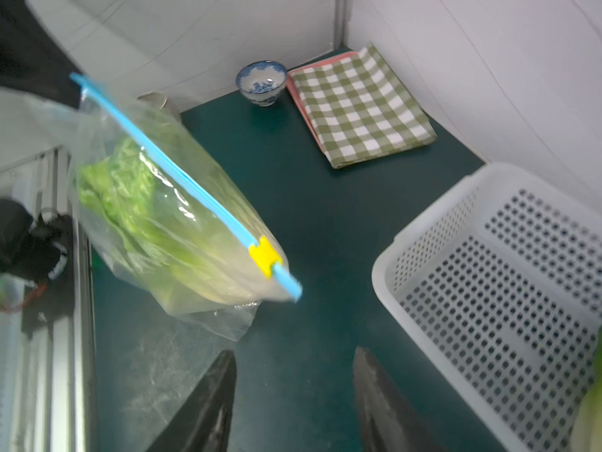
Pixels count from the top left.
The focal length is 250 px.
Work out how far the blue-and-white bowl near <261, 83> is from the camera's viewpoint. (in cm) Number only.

60.1

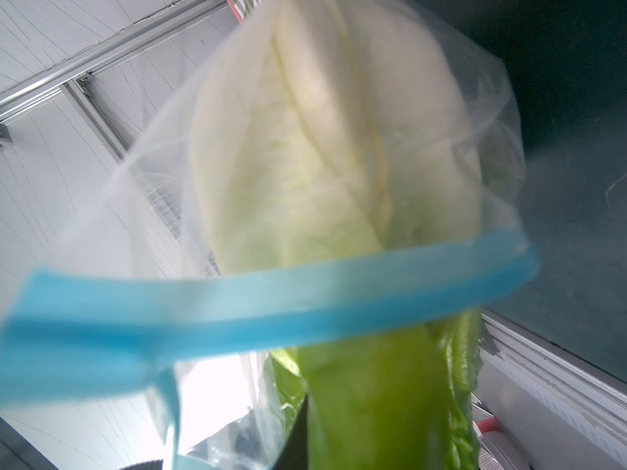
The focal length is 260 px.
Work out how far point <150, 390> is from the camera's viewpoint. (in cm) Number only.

15.0

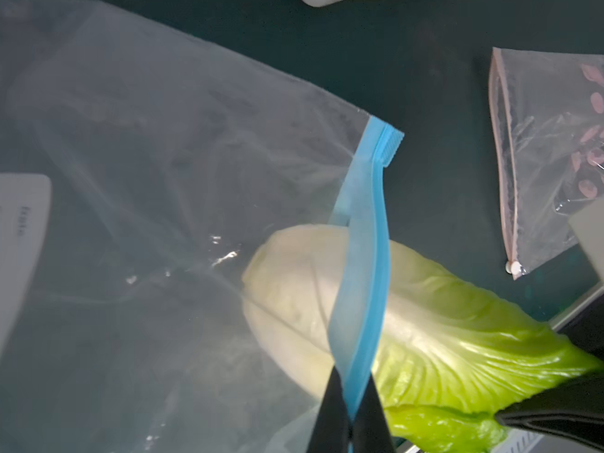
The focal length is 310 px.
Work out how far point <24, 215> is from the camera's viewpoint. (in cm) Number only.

21.6

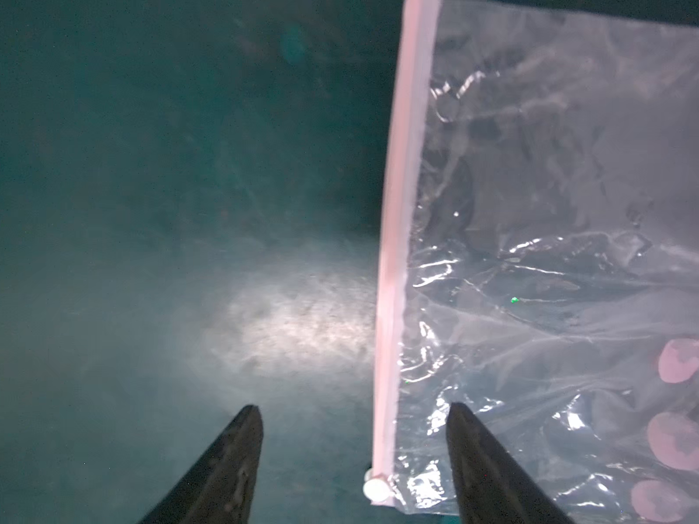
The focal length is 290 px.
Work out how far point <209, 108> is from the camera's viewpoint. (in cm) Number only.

14.7

